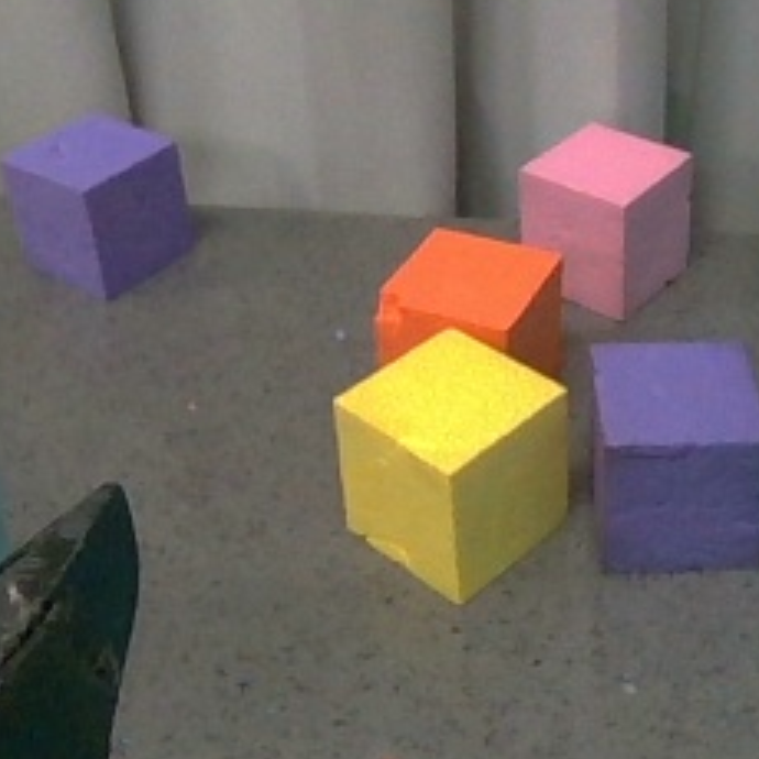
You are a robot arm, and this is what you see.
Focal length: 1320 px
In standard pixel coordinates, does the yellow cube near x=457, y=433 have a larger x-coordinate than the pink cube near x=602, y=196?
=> No.
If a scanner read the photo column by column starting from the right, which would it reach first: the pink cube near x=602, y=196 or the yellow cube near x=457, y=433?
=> The pink cube.
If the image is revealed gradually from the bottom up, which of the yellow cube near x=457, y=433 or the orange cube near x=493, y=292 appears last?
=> The orange cube.
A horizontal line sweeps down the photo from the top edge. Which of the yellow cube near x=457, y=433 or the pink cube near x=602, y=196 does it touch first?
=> The pink cube.
